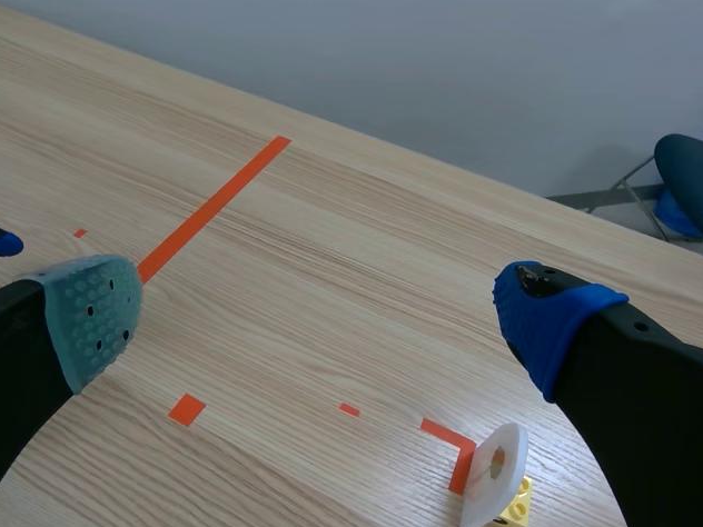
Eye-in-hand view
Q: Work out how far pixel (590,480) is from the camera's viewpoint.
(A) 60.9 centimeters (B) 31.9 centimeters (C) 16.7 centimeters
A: B
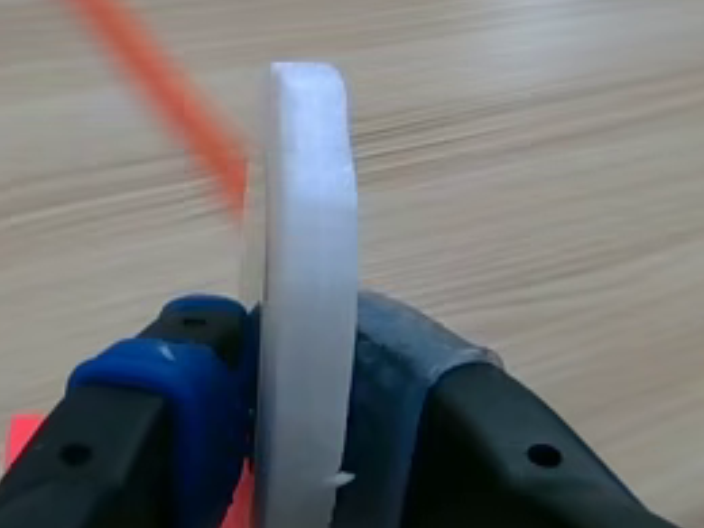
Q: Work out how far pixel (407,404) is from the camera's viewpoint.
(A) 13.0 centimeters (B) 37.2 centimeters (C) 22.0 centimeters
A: A
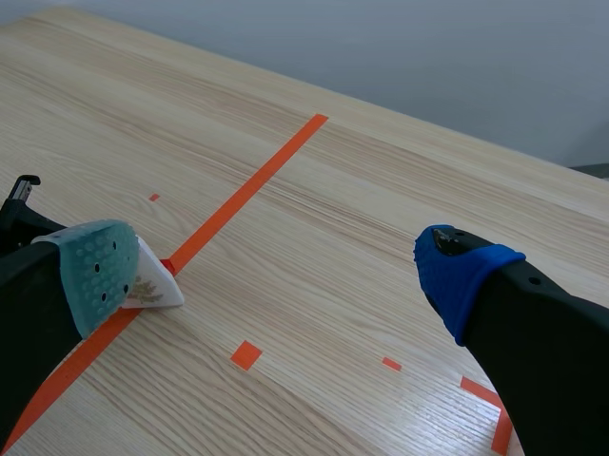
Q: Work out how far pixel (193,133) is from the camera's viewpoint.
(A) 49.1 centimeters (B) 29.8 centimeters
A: A
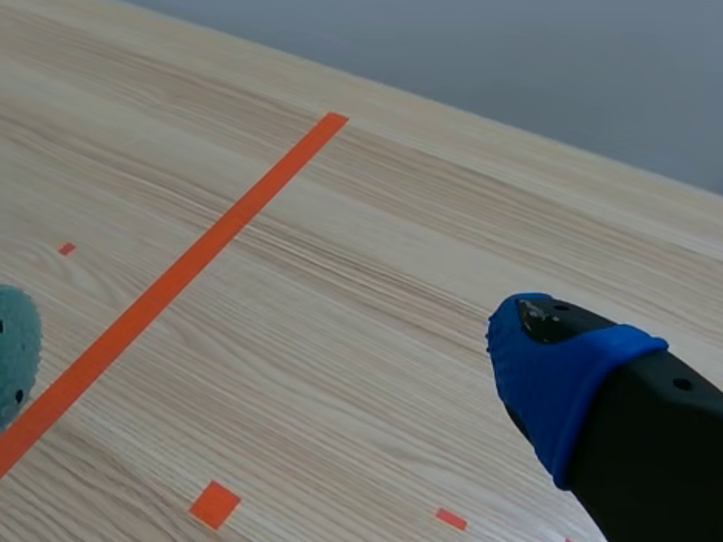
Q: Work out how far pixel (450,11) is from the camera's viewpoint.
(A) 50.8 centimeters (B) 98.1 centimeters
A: B
